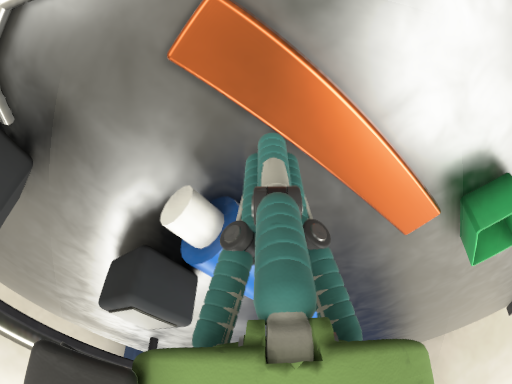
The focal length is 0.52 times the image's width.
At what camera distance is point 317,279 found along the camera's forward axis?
3.62 inches

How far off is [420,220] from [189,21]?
10.42 inches

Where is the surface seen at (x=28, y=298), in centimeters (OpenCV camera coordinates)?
(-84.3, 39.5, 66.3)

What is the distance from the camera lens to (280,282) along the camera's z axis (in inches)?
1.99

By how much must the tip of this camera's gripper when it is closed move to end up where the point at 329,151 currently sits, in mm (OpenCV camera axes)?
(44, -17, 50)

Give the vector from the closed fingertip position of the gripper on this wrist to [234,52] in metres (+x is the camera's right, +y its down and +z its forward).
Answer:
(-0.020, -0.066, 0.003)

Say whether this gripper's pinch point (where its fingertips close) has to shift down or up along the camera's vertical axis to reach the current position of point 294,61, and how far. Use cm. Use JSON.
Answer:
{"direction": "up", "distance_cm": 6.2}

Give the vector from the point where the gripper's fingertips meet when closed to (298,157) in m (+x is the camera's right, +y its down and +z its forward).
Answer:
(0.026, -0.015, 0.077)

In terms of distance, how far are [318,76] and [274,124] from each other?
0.139 feet

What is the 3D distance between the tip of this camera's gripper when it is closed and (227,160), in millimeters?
88

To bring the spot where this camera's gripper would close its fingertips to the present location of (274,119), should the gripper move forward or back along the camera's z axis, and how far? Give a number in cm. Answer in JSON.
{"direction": "forward", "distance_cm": 3.4}

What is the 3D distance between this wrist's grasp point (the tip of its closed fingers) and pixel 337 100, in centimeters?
6.5

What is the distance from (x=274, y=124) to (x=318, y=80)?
4.1 cm

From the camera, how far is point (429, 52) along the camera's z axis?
0.446ft

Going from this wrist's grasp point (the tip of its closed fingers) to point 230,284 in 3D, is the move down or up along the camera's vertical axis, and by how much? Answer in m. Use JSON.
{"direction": "down", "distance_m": 0.046}

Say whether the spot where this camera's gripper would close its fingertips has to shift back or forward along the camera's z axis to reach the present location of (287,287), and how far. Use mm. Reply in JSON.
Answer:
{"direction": "back", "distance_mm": 81}

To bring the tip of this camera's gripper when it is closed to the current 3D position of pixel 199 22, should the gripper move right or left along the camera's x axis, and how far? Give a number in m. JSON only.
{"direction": "left", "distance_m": 0.039}

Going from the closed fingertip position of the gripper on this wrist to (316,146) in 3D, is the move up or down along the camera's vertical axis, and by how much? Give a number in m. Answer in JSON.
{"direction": "up", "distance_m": 0.019}

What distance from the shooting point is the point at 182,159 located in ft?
0.694

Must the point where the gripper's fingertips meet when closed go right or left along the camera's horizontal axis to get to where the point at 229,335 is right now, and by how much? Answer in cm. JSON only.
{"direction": "left", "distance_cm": 1.8}
